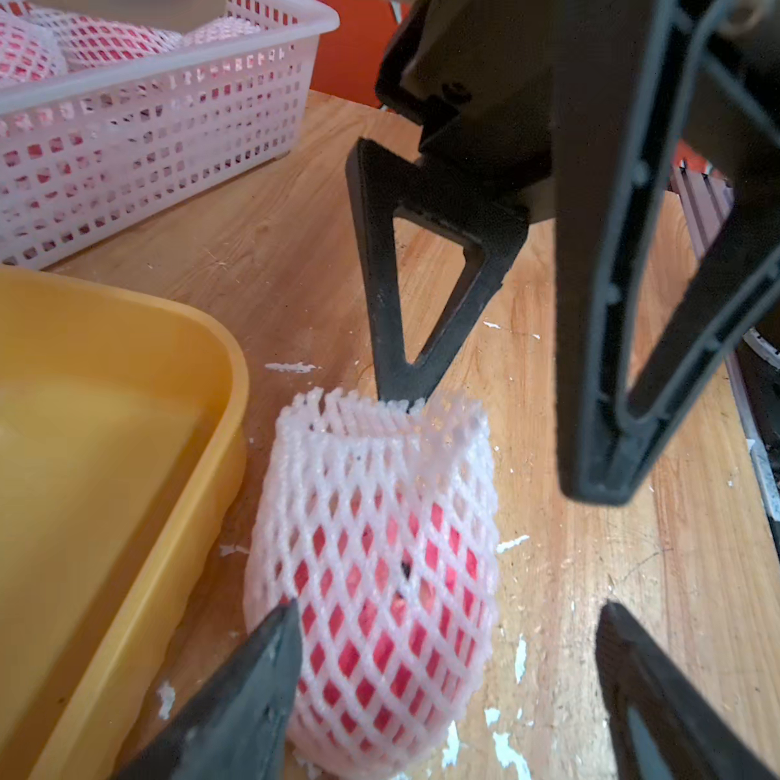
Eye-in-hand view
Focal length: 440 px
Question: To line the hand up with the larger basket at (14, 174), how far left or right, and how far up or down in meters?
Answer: left 0.227 meters, up 0.073 meters

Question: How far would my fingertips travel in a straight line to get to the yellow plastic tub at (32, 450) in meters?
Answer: 0.219 meters

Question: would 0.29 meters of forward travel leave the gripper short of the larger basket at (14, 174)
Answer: no

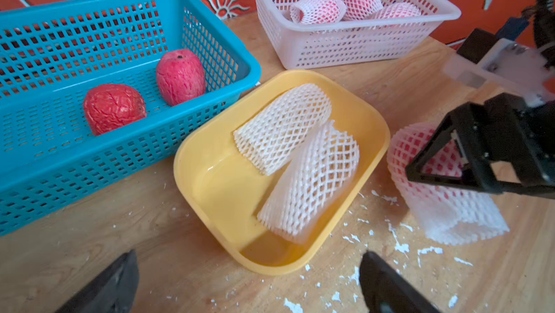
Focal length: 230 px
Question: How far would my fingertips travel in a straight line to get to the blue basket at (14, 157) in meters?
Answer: 0.354 meters

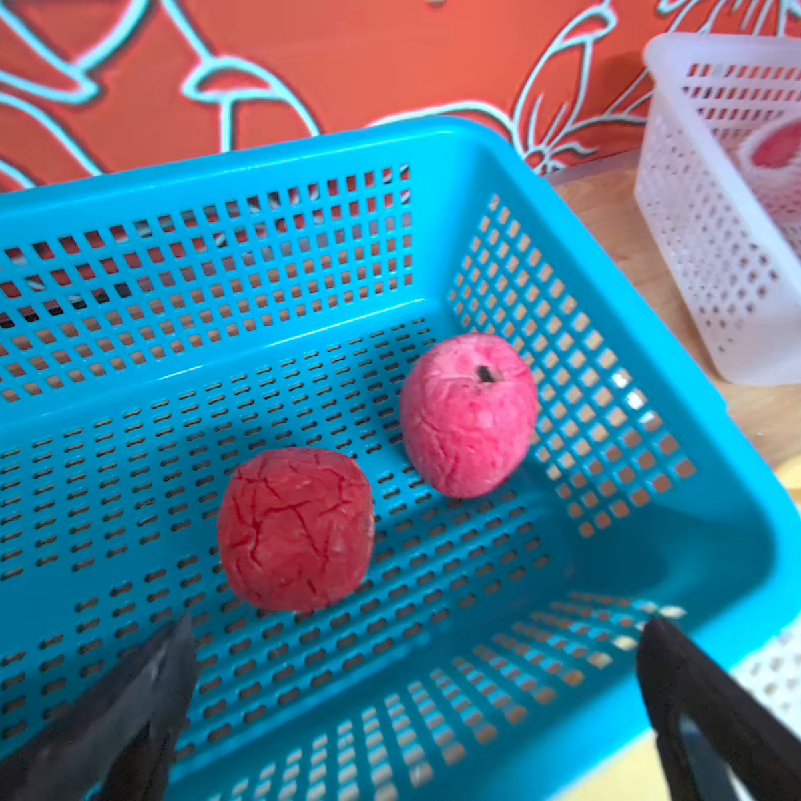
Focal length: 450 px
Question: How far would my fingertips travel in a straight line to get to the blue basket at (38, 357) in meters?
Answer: 0.255 meters

